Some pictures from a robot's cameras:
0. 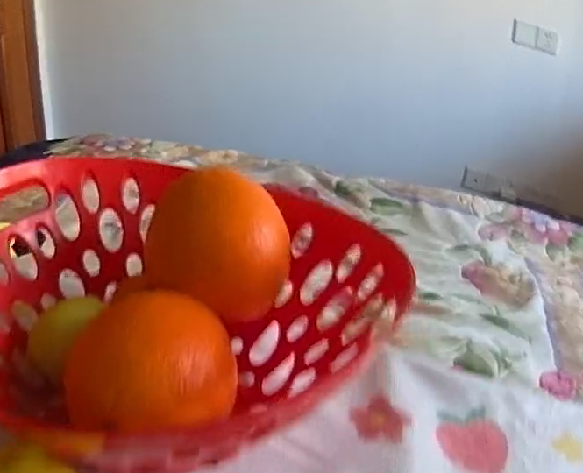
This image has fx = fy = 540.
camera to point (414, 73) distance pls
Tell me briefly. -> Approximately 1.9 m.
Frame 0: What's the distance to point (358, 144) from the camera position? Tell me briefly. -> Approximately 2.1 m.
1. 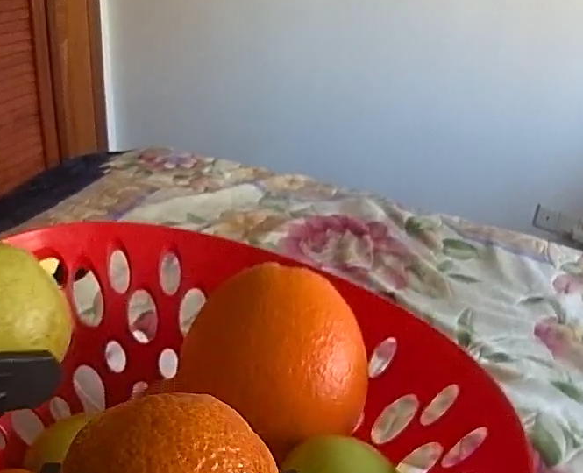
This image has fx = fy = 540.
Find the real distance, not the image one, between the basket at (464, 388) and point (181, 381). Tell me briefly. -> About 0.1 m apart.
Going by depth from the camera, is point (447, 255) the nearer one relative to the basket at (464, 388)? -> no
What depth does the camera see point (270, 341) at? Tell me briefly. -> Looks like 0.2 m.
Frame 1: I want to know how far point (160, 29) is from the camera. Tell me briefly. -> Close to 2.0 m.
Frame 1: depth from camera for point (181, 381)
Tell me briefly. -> About 0.2 m.
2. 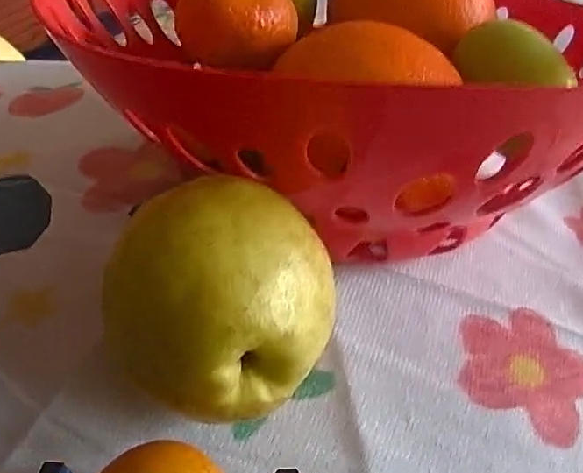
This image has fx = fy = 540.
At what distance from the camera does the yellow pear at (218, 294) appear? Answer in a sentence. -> I'd estimate 0.1 m.
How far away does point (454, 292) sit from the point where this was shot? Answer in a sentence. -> Point (454, 292) sits about 0.2 m away.
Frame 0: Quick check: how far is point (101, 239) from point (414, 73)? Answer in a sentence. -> I get 1.8 m.
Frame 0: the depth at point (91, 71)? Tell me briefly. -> 2.1 m, roughly.
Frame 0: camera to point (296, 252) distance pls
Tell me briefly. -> Approximately 0.3 m.
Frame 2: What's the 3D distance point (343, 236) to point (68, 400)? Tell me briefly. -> Just about 0.1 m.
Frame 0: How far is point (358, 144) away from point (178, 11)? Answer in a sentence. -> It's about 0.8 m.
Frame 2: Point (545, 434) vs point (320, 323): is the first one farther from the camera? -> yes
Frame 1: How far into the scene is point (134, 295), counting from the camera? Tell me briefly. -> Close to 0.3 m.
